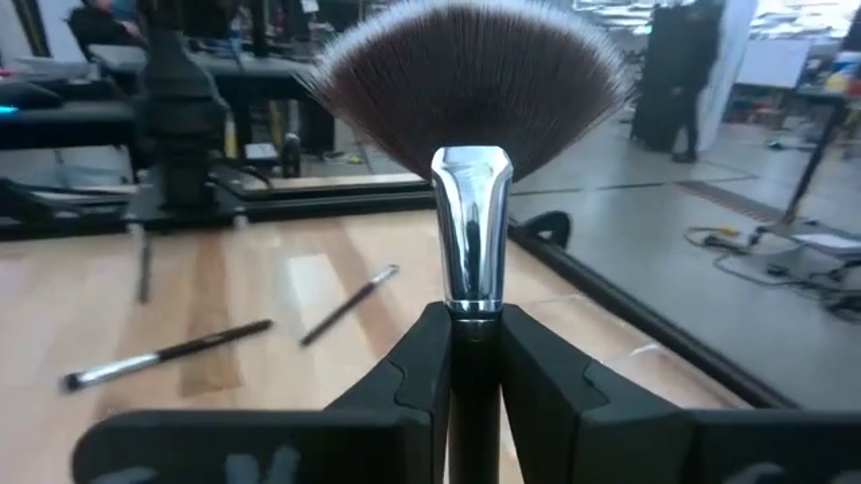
How much jaw opening does the silver ferrule at pixel (x=471, y=168) require? Tell me briefly.
=> About 14 mm.
What would the silver ferrule at pixel (x=471, y=168) measure tip to tip? Tell me briefly.
=> Maybe 38 mm.
